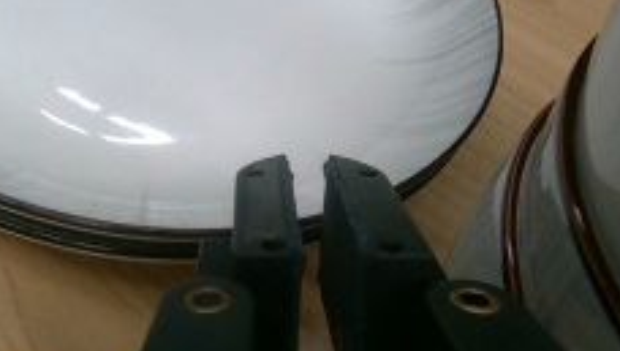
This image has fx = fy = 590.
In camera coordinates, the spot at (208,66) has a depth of 172 mm.
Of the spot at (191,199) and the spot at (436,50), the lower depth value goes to the spot at (191,199).
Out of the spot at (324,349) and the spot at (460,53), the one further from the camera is the spot at (460,53).
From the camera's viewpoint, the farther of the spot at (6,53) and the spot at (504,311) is the spot at (6,53).
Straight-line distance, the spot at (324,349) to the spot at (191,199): 46 mm.
